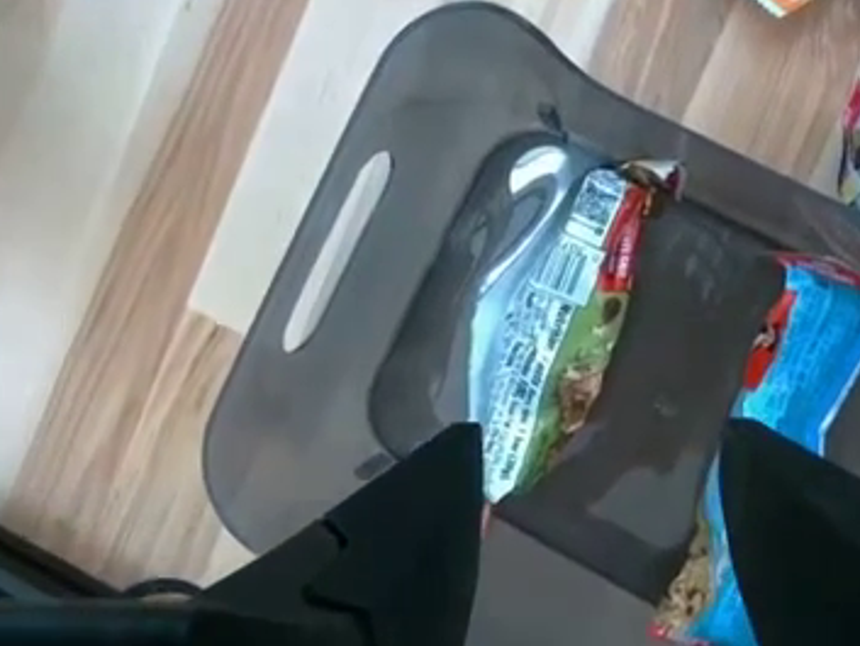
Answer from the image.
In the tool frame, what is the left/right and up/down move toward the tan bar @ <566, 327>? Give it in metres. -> left by 0.002, down by 0.021
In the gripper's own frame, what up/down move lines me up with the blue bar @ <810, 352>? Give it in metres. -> down by 0.025
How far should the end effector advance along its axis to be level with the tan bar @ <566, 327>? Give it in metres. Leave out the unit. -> 0.109
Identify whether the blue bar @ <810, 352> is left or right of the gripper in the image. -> right
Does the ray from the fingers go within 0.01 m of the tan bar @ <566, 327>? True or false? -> False
